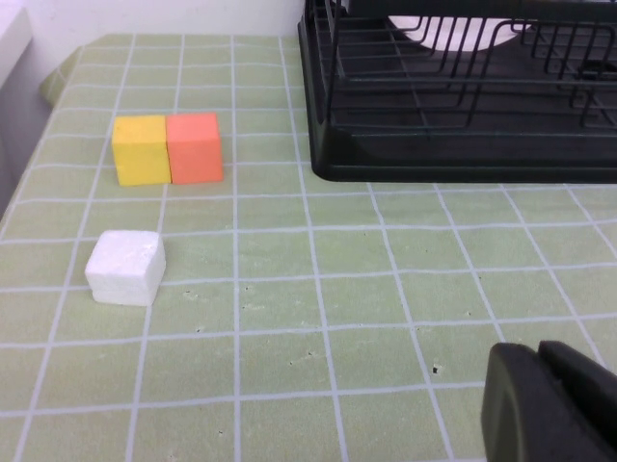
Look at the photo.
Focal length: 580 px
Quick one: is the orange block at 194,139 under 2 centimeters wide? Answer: no
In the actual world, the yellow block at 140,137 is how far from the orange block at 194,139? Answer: 3.7 centimeters
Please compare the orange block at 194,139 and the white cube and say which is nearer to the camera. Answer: the white cube
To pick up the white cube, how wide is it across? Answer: 4.3 centimeters
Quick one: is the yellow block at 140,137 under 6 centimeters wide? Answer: yes
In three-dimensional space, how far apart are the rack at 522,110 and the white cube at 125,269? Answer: 33.5 centimeters
